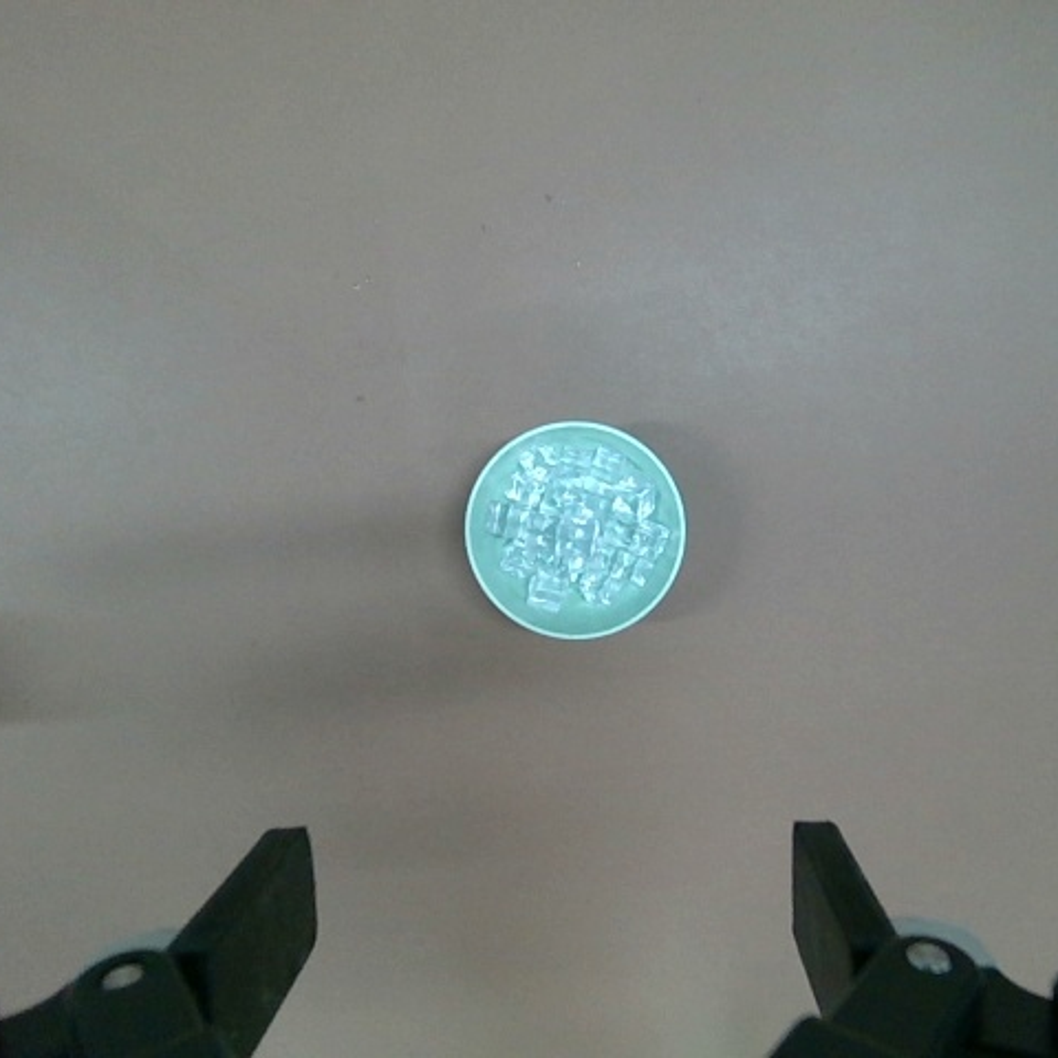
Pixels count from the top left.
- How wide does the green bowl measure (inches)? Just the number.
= 5.3
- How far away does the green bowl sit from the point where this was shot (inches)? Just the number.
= 21.7
